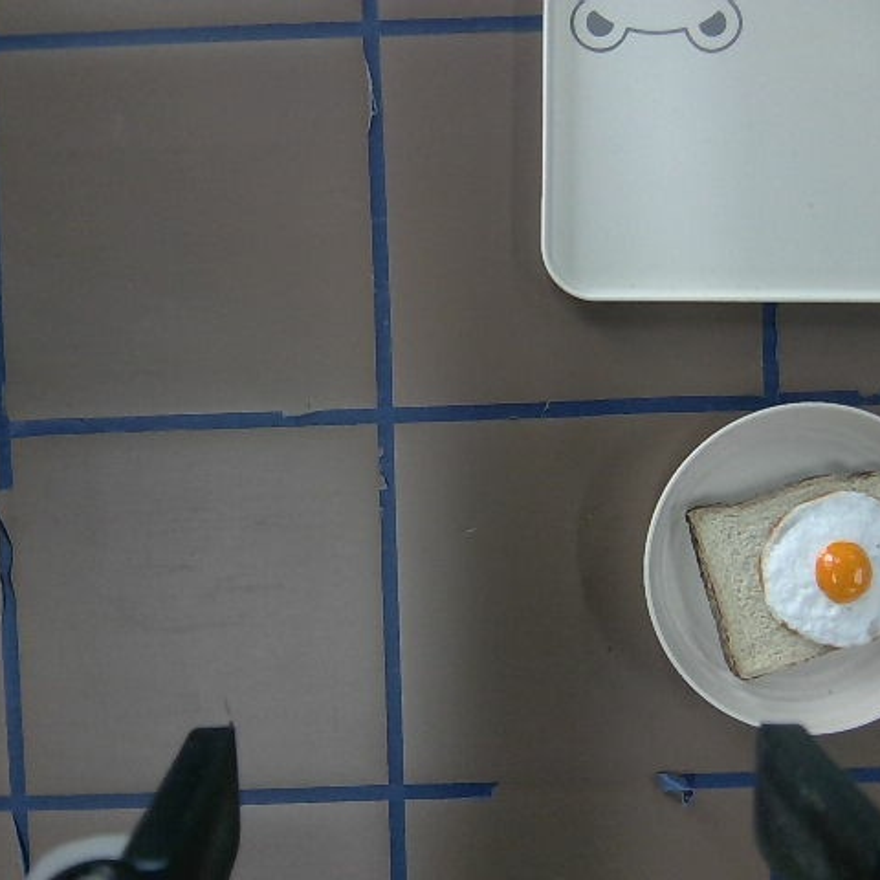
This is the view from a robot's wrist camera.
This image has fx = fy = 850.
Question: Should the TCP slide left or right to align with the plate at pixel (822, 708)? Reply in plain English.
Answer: I'd say right.

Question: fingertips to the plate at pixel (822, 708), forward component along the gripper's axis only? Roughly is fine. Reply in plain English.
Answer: About 34 centimetres, forward only.

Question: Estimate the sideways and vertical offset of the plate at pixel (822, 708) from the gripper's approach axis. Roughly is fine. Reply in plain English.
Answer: It's 23 centimetres right and 14 centimetres down.

